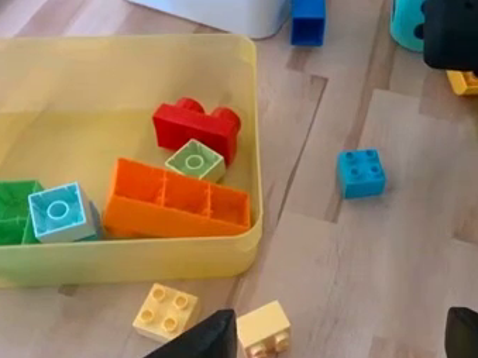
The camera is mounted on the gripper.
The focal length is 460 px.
To keep the blue block at (x=361, y=174) in the shot while discarding one half, left or right, which half goes?
Answer: Left
If every pixel's x is replaced by image width minus x, does the blue block at (x=361, y=174) then sit to the right or left of the small yellow block at (x=264, y=326)?
Answer: Left
